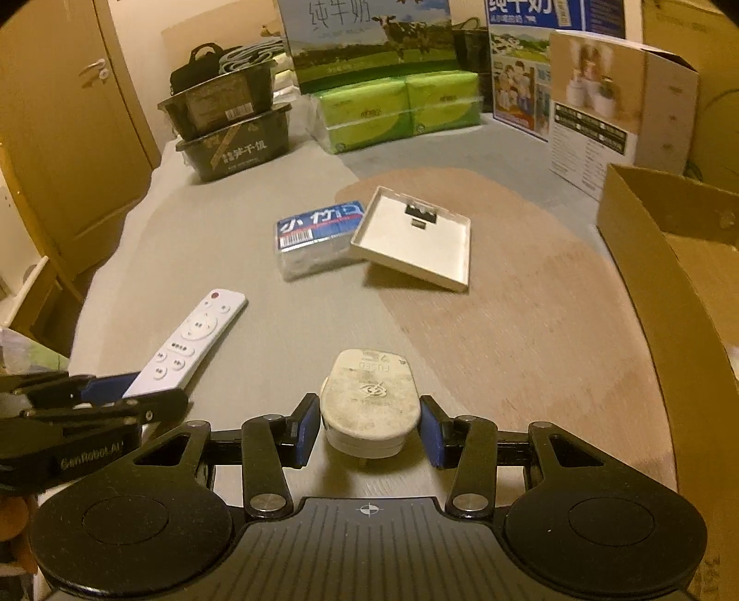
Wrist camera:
Prompt: In camera depth, does carrying the cardboard box at x=624, y=99 to the white plug adapter take it farther from the lens or closer to the lens?
Response: closer

Prompt: In terms of the image's left and right, which way does the cardboard box at x=624, y=99 go to reach the white plug adapter?
Response: left

Prompt: Benchmarked against the blue label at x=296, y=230, is the white plug adapter farther or closer from the viewer's standpoint?
Response: closer

Prompt: left or right: which way does the blue label go to reach the cardboard box at x=624, y=99?
Response: right

Prompt: Which way, up or down in the image, would the cardboard box at x=624, y=99 have to slide to end up at the white plug adapter?
Response: down

Prompt: Image-space vertical direction needed to move the blue label onto the white plug adapter: up or down?
Response: down

